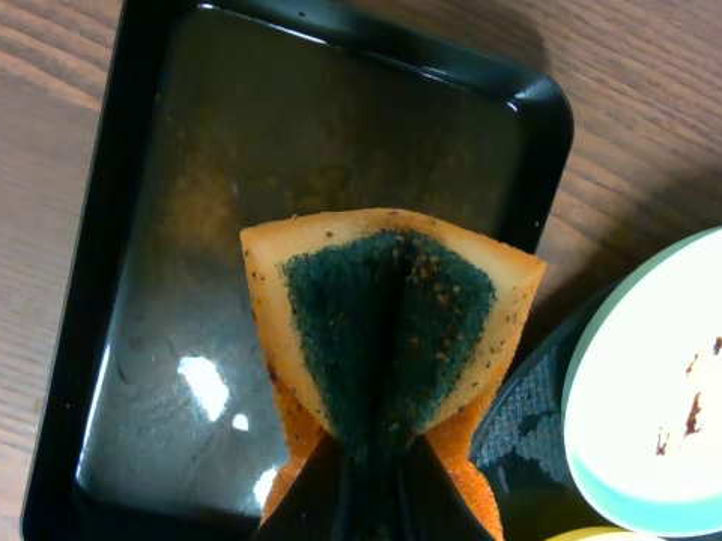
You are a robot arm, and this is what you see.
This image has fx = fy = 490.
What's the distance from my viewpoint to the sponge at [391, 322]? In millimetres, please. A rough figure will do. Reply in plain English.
82 millimeters.
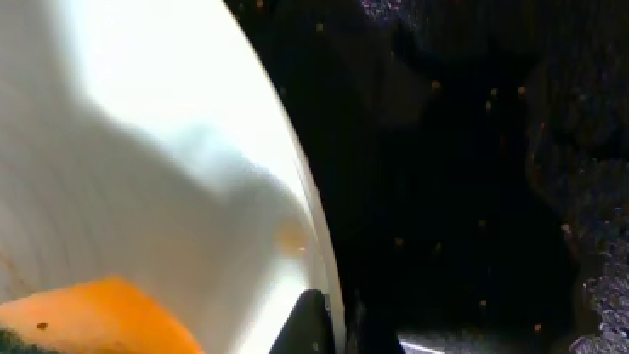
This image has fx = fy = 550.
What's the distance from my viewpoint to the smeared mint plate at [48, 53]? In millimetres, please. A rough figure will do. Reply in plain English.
99 millimeters.
